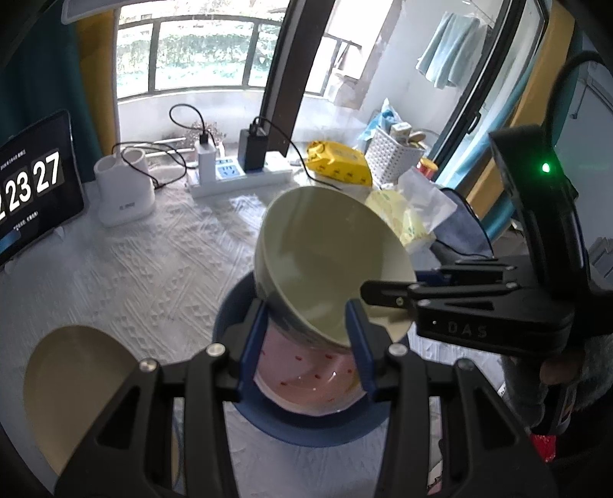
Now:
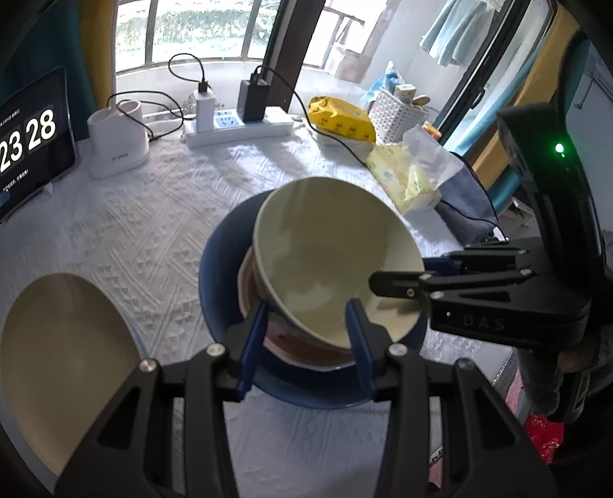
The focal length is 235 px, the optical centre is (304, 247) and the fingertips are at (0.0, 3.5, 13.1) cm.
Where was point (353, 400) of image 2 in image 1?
[348, 437]
